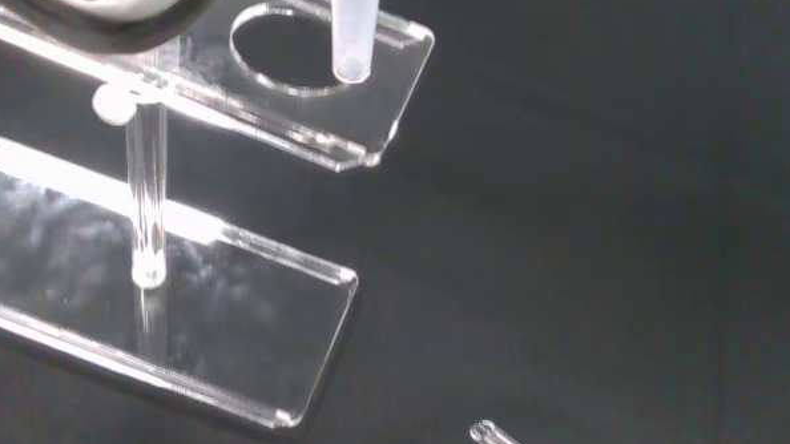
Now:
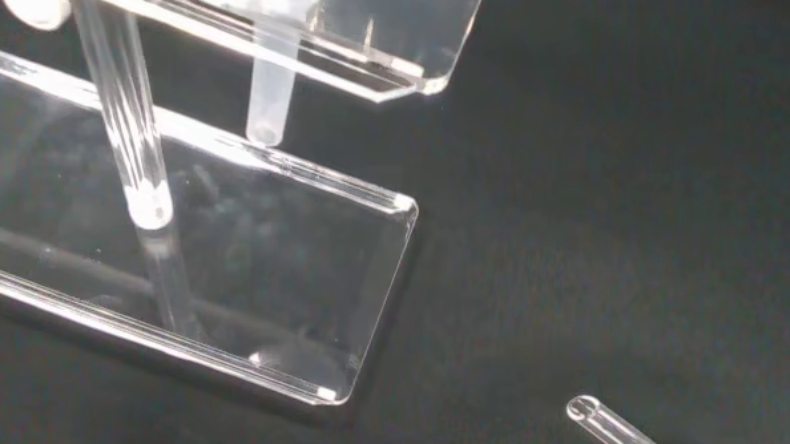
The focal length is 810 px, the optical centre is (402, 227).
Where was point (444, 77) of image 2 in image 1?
[378, 153]
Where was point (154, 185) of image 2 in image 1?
[155, 251]
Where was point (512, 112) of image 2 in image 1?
[434, 212]
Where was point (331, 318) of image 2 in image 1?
[288, 361]
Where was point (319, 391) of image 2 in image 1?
[277, 413]
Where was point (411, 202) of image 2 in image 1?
[353, 275]
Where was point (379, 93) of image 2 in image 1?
[338, 164]
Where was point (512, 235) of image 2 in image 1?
[432, 304]
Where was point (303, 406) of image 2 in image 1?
[264, 428]
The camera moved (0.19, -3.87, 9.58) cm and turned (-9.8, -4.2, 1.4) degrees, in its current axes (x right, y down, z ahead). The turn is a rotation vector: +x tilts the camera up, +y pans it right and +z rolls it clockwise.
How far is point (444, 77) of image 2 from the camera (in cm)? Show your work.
Same point in image 1: (378, 153)
Lens distortion: small
With the camera's turn undone = (378, 153) rotated by (9.8, 4.2, -1.4) degrees = (434, 9)
Parallax in y = 9 - 77 = -68 px
Pixels from centre = 9 - 227 = -218 px
Depth = (focal length * move down - pixels from centre * move ahead) / parallax = (810 * (-3.87) - (-218) * 9.58) / (-68) = (-3134.7 - (-2088.44)) / (-68) = -1046.26 / (-68) = 15.4 cm
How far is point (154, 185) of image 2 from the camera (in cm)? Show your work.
Same point in image 1: (155, 251)
Lens distortion: small
With the camera's turn undone = (155, 251) rotated by (9.8, 4.2, -1.4) degrees = (216, 118)
Parallax in y = 118 - 185 = -67 px
Pixels from centre = 118 - 227 = -109 px
Depth = (focal length * move down - pixels from centre * move ahead) / parallax = (810 * (-3.87) - (-109) * 9.58) / (-67) = (-3134.7 - (-1044.22)) / (-67) = -2090.48 / (-67) = 31.2 cm
